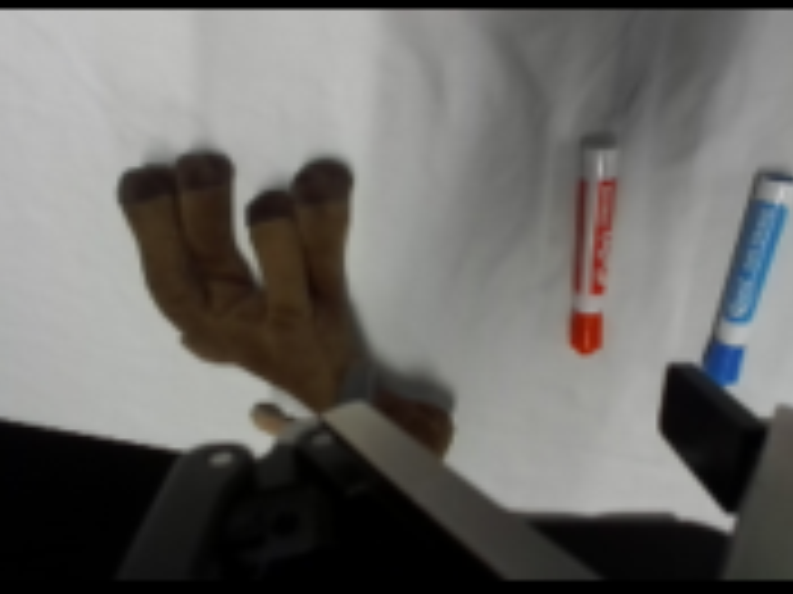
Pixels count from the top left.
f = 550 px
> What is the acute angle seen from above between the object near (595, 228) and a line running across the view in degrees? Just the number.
87
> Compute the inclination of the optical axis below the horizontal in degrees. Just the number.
65
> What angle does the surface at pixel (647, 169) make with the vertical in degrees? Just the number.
90
